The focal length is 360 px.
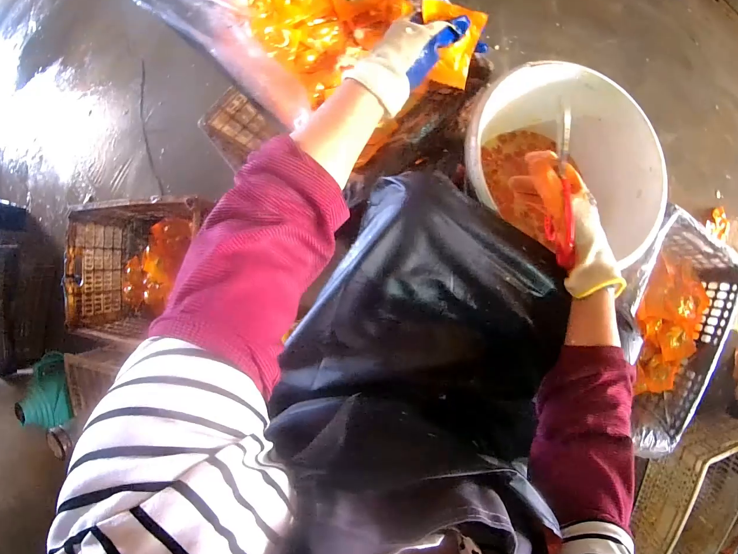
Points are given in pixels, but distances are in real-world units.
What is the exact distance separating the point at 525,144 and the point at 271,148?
57.7 centimetres

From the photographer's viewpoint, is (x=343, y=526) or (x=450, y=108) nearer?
(x=343, y=526)

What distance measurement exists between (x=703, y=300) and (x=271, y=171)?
2.961 feet

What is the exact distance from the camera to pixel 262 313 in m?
0.217

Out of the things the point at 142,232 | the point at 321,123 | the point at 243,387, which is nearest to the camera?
the point at 243,387

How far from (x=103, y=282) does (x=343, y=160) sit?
849 mm

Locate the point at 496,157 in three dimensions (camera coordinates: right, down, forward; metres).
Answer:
(0.255, -0.240, 0.669)

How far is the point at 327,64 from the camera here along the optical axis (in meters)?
0.497

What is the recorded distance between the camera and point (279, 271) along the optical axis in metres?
0.246

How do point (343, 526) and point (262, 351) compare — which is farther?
point (262, 351)

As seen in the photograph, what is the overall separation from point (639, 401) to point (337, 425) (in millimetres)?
838

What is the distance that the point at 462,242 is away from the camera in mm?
353

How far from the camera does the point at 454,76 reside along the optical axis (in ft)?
1.148

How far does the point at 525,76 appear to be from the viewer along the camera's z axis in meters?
0.410

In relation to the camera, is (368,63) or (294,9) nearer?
(368,63)

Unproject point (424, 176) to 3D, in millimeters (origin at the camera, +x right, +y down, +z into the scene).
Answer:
(57, -104, 363)

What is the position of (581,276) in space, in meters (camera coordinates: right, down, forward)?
(0.211, 0.001, 0.315)

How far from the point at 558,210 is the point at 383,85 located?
21.8cm

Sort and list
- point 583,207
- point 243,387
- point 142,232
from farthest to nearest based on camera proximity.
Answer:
point 142,232 → point 583,207 → point 243,387

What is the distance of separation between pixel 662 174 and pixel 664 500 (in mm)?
897

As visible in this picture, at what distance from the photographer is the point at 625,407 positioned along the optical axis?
267mm

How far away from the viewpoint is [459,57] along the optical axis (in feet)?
1.111

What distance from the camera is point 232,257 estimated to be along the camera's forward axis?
0.219 metres
